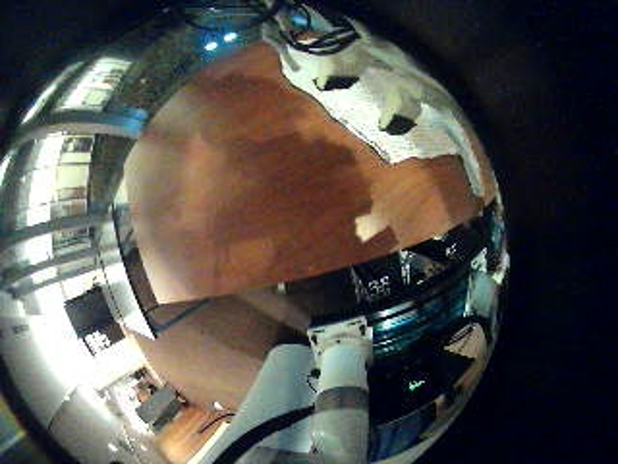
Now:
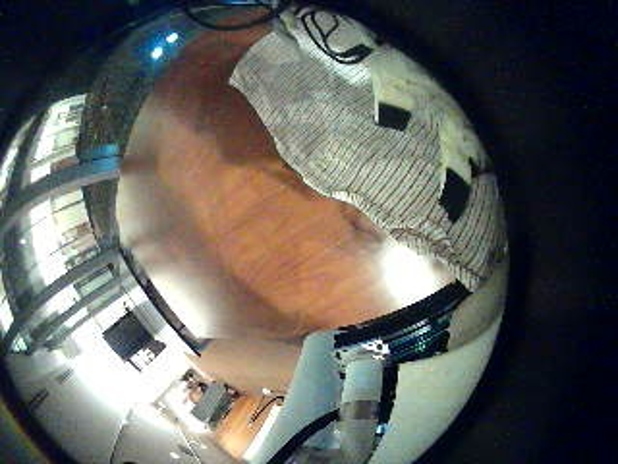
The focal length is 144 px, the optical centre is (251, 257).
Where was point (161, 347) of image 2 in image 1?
[120, 335]
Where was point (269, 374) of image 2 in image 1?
[223, 387]
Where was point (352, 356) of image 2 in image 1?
[331, 339]
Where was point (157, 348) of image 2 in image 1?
[114, 337]
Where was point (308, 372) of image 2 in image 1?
[268, 383]
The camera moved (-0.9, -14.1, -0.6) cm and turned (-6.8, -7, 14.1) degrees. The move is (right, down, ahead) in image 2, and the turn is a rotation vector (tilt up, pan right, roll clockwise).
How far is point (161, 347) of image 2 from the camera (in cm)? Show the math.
Match in image 1: (120, 335)
Lens distortion: too large to triangulate
Estimated depth ~ 427.7 cm
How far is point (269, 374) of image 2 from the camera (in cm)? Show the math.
Match in image 1: (223, 387)
Lens distortion: too large to triangulate
Estimated depth ~ 201.5 cm
